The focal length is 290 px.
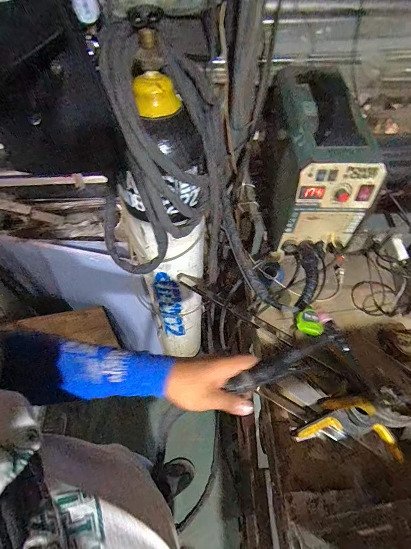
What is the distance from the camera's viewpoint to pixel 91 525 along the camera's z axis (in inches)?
9.63

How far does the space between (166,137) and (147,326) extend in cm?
76.1

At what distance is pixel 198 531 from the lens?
1105 mm

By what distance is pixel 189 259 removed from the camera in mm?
841

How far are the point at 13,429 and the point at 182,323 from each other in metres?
0.938

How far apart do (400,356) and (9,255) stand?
1.212 metres

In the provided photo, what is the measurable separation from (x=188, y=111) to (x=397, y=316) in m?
0.730

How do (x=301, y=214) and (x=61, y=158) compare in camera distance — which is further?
(x=61, y=158)

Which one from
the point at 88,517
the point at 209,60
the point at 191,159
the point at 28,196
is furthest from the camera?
the point at 28,196

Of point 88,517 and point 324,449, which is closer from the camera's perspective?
point 88,517

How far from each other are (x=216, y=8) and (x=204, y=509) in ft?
5.272

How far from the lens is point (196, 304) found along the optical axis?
1056 millimetres

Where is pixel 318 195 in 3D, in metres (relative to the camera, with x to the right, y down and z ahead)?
(0.212, -0.149, 0.540)

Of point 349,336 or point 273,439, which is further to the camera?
point 349,336

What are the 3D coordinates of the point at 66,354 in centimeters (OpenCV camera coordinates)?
(-18.3, 10.4, 37.3)

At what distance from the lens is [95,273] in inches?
39.58

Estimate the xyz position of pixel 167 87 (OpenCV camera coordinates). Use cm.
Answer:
(-7.4, -36.2, 55.8)

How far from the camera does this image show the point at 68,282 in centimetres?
108.5

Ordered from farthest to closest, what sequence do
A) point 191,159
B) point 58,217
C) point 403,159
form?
point 403,159
point 58,217
point 191,159

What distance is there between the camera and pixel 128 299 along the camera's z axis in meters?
1.067

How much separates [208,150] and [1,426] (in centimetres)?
58.5

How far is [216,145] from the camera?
0.631 m

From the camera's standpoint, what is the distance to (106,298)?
43.71 inches
